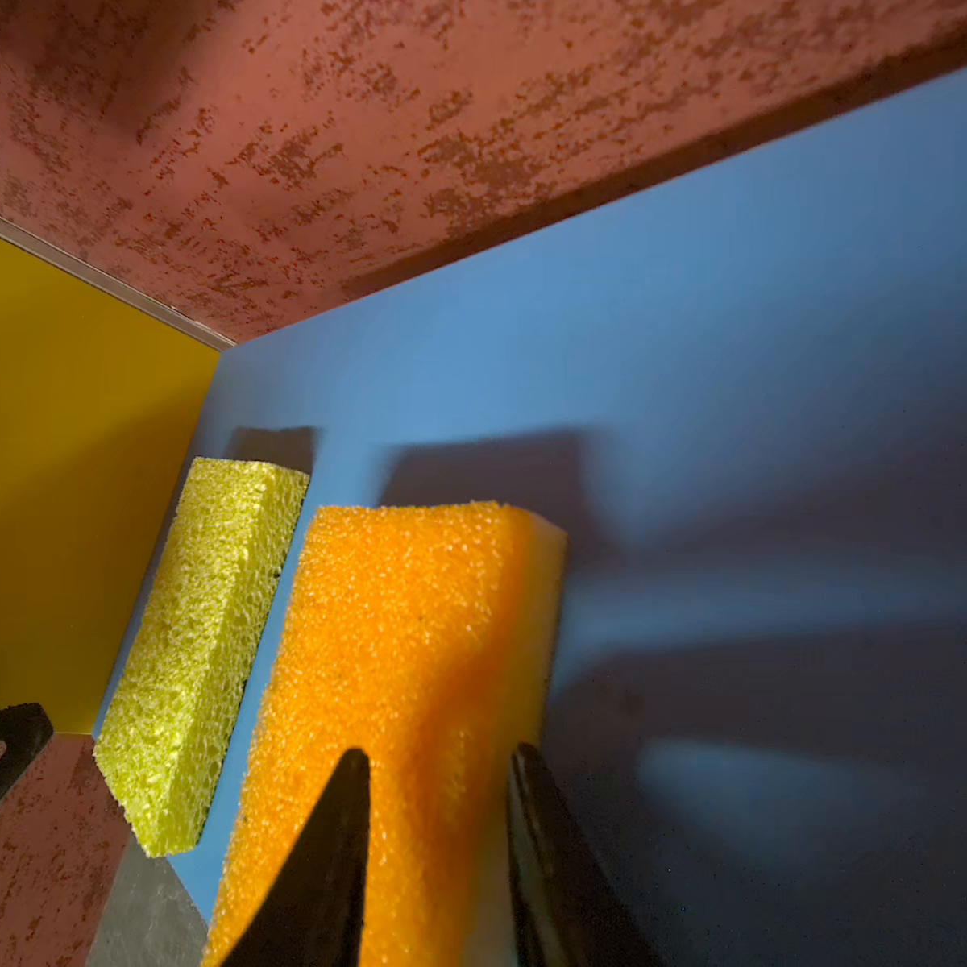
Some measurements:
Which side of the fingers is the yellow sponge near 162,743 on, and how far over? left: 9.0 centimeters
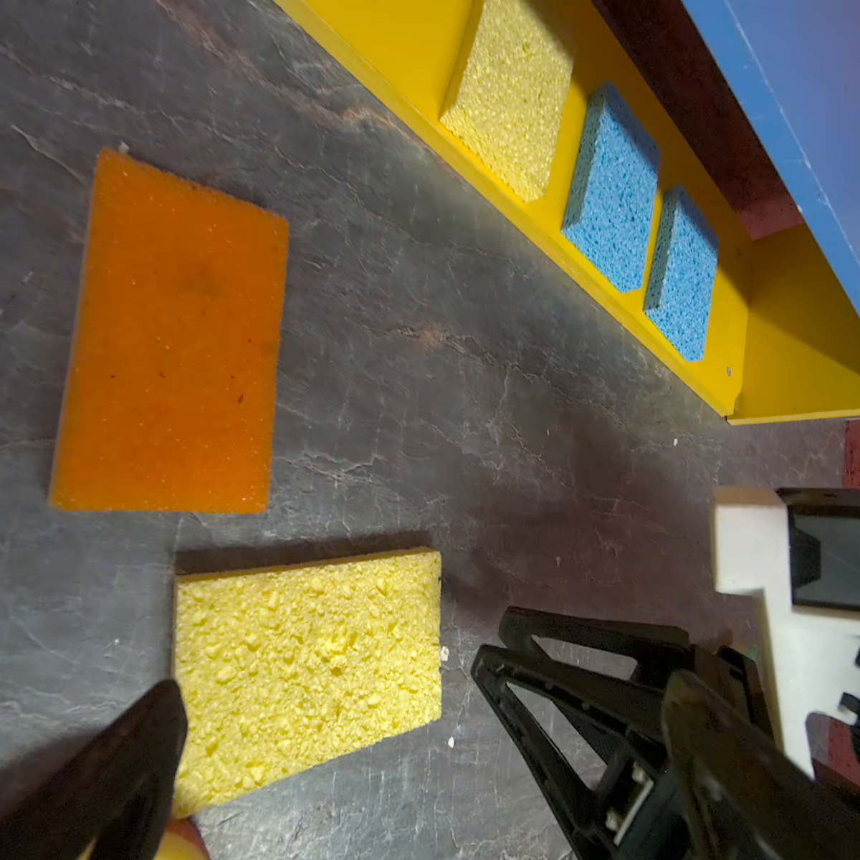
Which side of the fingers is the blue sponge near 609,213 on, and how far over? right: 12.8 centimeters
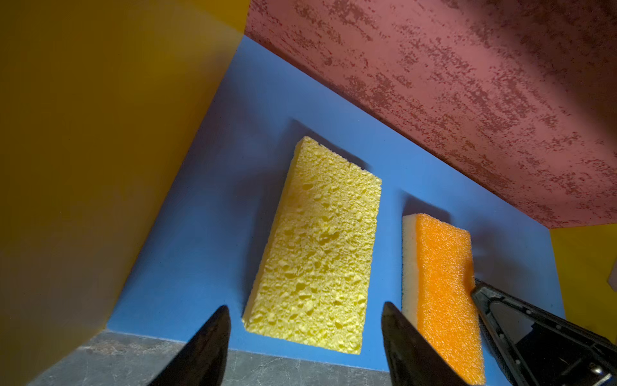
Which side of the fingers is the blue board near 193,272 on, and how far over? left: 6.4 centimeters
